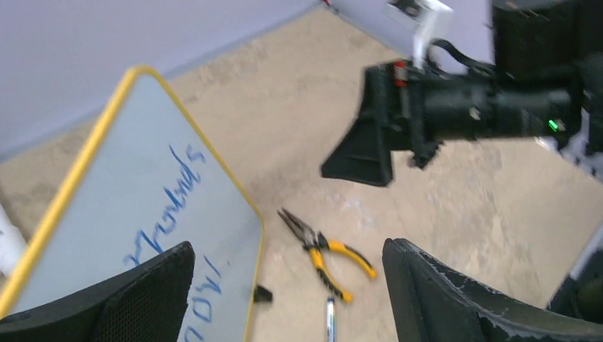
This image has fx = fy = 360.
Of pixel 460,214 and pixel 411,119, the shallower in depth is pixel 411,119.
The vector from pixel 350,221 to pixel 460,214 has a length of 171 mm.
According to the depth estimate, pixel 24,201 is 535 mm from the camera.
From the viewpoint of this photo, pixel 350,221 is 526 mm away.
